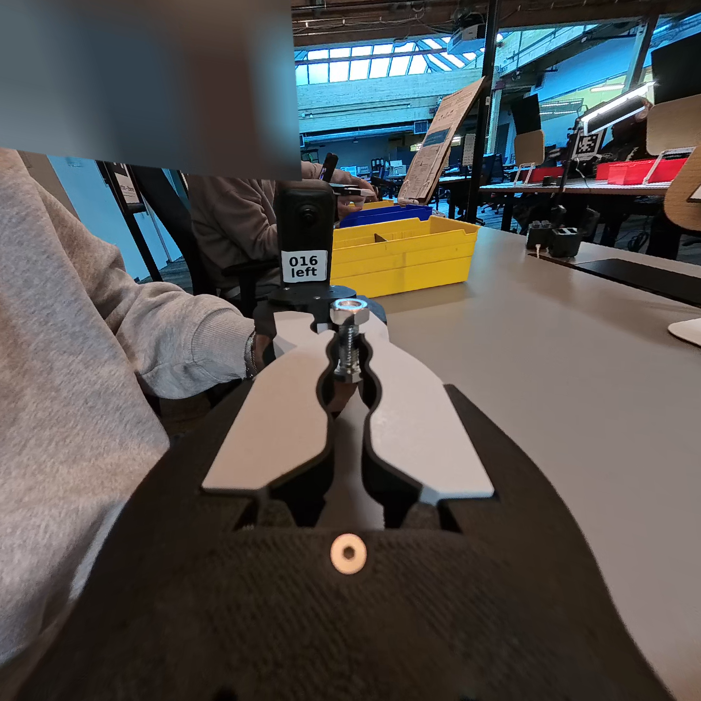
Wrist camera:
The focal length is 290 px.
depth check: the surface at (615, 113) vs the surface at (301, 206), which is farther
surface at (615, 113)

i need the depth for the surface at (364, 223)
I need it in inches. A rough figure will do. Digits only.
37

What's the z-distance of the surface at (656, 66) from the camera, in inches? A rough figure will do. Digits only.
54

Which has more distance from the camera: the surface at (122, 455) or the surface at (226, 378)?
surface at (226, 378)

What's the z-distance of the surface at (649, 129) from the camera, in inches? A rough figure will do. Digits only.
60

